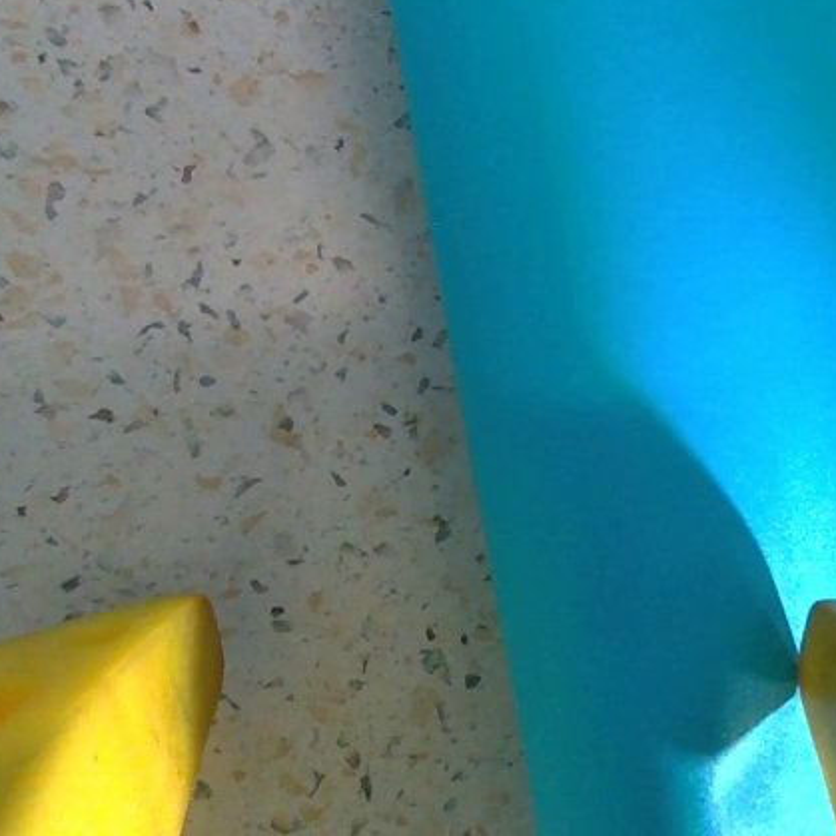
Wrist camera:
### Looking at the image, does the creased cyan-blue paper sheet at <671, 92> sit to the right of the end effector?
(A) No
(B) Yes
(B) Yes

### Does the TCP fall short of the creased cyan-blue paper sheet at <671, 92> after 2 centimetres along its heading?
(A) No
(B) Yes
(B) Yes

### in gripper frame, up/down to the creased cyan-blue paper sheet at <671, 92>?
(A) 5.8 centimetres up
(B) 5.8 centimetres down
(A) 5.8 centimetres up

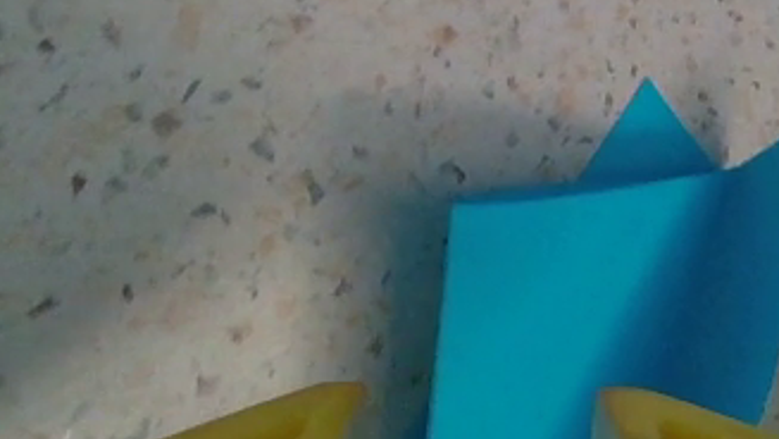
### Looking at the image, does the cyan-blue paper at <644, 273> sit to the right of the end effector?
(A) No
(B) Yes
(B) Yes

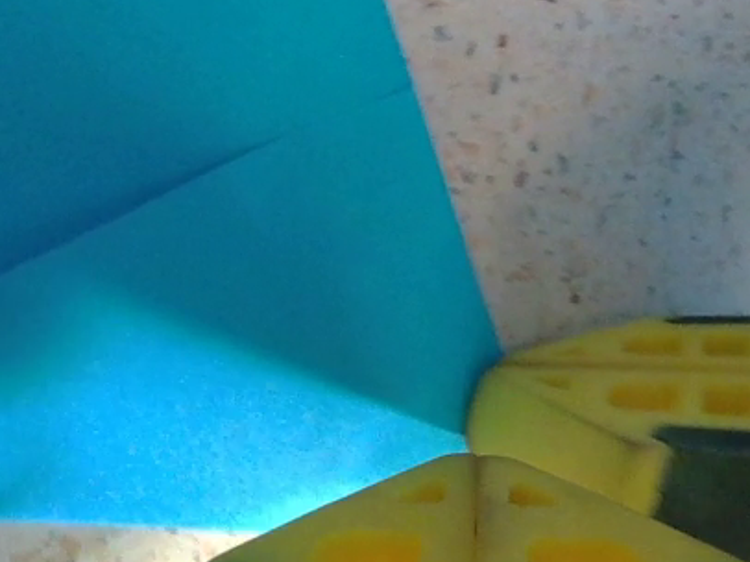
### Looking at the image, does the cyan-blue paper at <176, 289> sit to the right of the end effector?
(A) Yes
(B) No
(B) No

